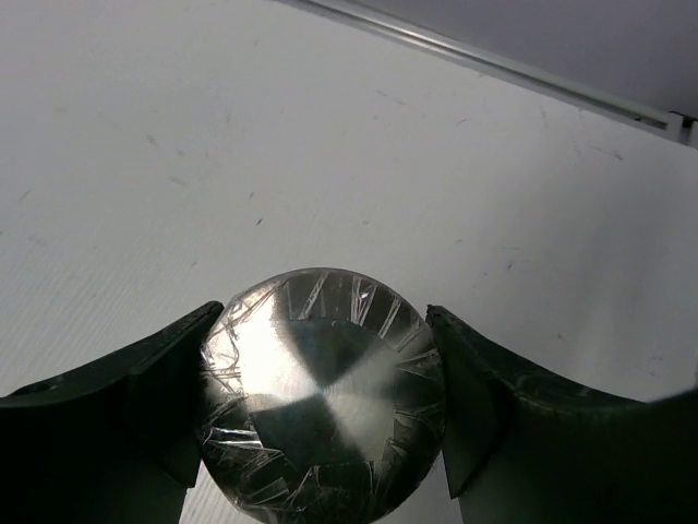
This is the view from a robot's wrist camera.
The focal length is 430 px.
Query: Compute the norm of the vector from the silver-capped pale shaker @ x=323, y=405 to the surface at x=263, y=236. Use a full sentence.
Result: Measured in 3D, the distance from the silver-capped pale shaker @ x=323, y=405 to the surface at x=263, y=236 is 211 millimetres.
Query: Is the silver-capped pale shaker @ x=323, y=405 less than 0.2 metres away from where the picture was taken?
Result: Yes
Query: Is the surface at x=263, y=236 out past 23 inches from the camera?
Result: No
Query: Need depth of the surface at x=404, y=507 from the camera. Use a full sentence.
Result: In camera coordinates, the surface at x=404, y=507 has a depth of 239 millimetres.
